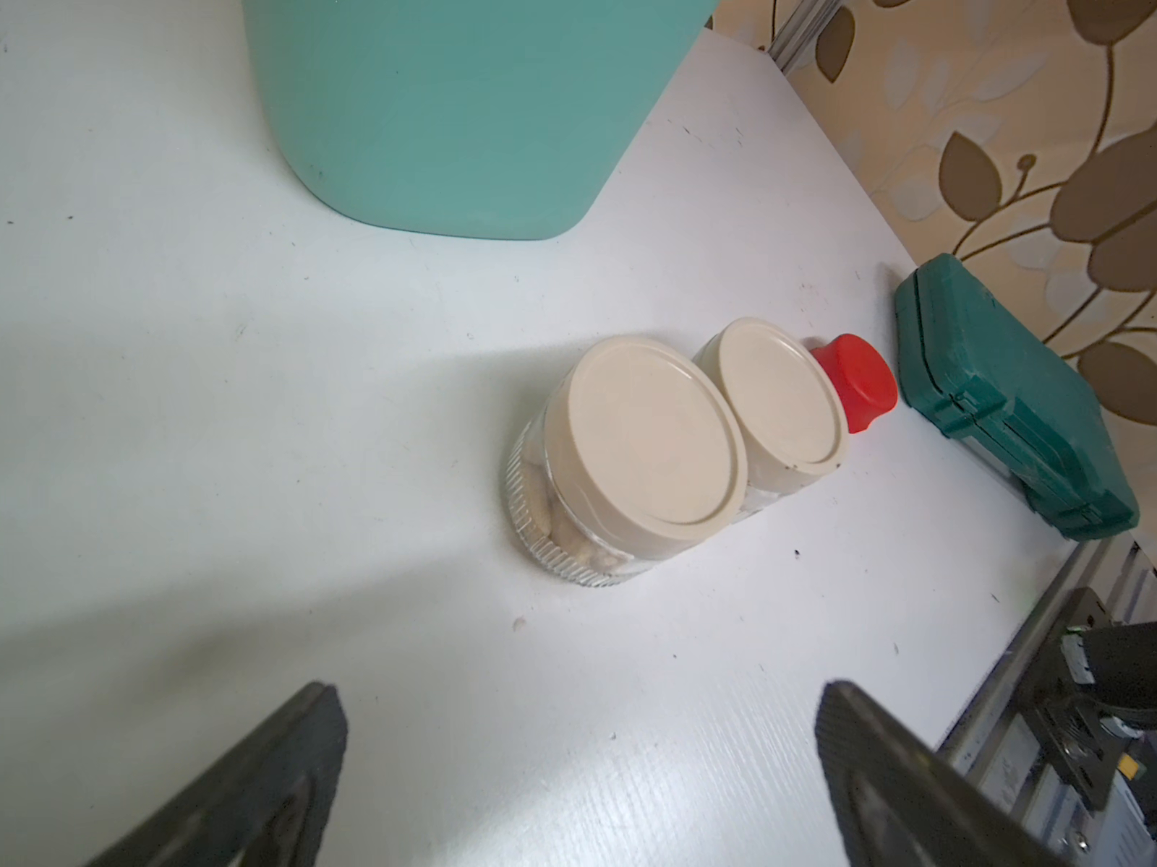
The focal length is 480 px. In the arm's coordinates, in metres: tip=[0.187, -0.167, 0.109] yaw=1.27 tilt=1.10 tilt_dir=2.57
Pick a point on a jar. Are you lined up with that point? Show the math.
Jar: at (628, 459)
Where the gripper would land if lowered straight down: (449, 729)
Error right in the image ≈ 0.034 m
Error up in the image ≈ 0.074 m
Image right, in the arm's axes = (cos(yaw), sin(yaw)) = (cos(1.27), sin(1.27)) = (0.296, 0.955)
Image up, in the arm's axes = (-sin(yaw), cos(yaw)) = (-0.955, 0.296)
Move = error right · image right + error up · image up = 0.034 · (0.296, 0.955) + 0.074 · (-0.955, 0.296) = (-0.061, 0.054) m
Goal = tip + move = (0.187, -0.167) + (-0.061, 0.054) = (0.126, -0.113) m
Length of the move = √((-0.061)² + 0.054²) = 0.081 m
Lined up (within 0.02 m)? 0.081 ≥ 0.02, so no
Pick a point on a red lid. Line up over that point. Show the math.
Red lid: at (865, 384)
Where the gripper would land if lowered straight down: (449, 729)
Error right in the image ≈ 0.266 m
Error up in the image ≈ 0.210 m
Image right, in the arm's axes = (cos(yaw), sin(yaw)) = (cos(1.27), sin(1.27)) = (0.296, 0.955)
Image up, in the arm's axes = (-sin(yaw), cos(yaw)) = (-0.955, 0.296)
Move = error right · image right + error up · image up = 0.266 · (0.296, 0.955) + 0.210 · (-0.955, 0.296) = (-0.122, 0.316) m
Goal = tip + move = (0.187, -0.167) + (-0.122, 0.316) = (0.065, 0.149) m
Length of the move = √((-0.122)² + 0.316²) = 0.339 m
Already lined up (within 0.02 m)? 0.339 ≥ 0.02, so no
